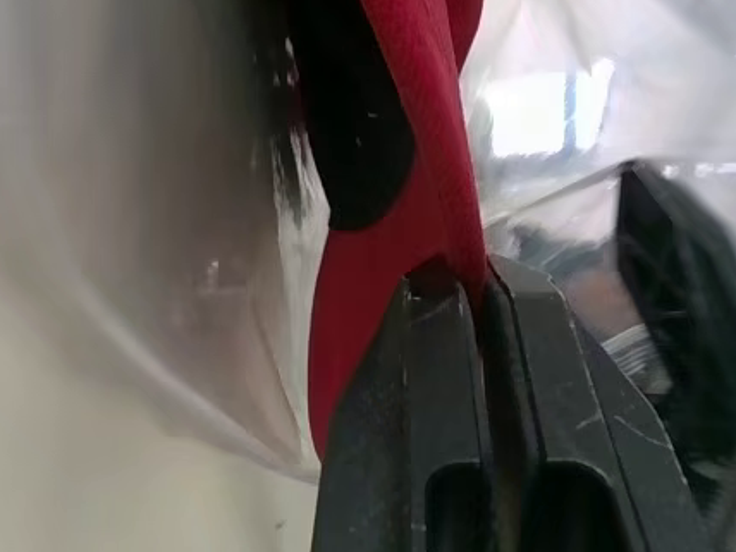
**Question:** Checking: how far is point <429, 282> from my camera right now?
**Answer:** About 3.2 in from the camera.

**Question:** Point <387, 368> and point <473, 288>: distance?
**Answer:** About 0.7 in, straight-line.

**Question:** Give me the range from the camera to point <456, 341>.
**Answer:** Point <456, 341> sits about 2.8 in away.

**Question:** Guess how far point <540, 384> is from the lens.
**Answer:** I'd say 2.7 in.

